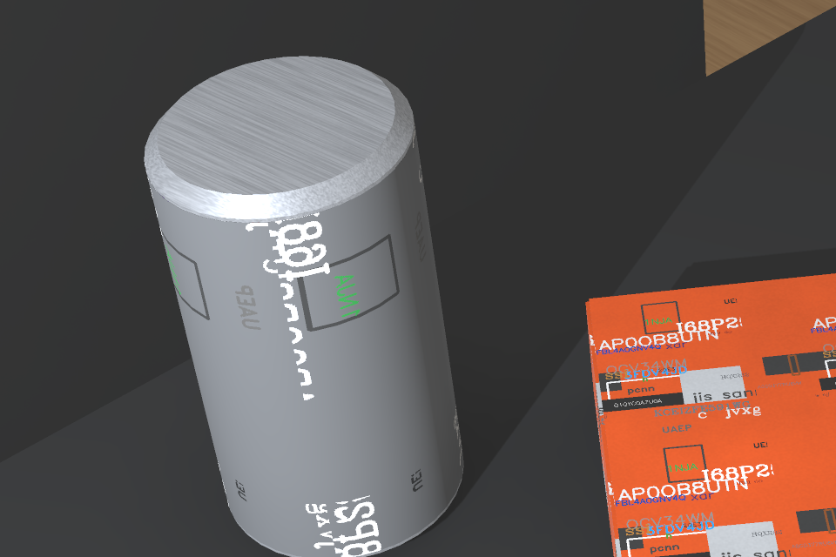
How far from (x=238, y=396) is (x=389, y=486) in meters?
0.048

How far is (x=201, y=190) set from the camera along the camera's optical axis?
49.1 cm

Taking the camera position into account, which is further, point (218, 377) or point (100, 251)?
point (100, 251)

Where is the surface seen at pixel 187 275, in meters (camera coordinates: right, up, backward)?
(-0.056, 0.001, -0.510)

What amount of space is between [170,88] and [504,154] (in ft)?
0.759

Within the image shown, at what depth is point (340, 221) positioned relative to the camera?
0.490 m

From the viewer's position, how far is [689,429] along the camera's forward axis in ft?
1.753

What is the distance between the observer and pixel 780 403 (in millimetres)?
538

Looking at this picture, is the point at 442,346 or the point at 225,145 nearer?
the point at 225,145

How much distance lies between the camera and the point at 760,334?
1.834 feet

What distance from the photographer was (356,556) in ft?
1.822

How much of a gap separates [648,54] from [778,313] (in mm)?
648

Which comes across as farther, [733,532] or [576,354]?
[576,354]

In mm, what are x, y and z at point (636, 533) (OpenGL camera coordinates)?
(53, -62, -508)

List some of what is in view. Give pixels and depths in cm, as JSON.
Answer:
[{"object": "can", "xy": [311, 302], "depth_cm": 50.1}]

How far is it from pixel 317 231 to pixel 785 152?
0.783 ft

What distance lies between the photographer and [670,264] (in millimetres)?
642

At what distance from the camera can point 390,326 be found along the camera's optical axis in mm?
517
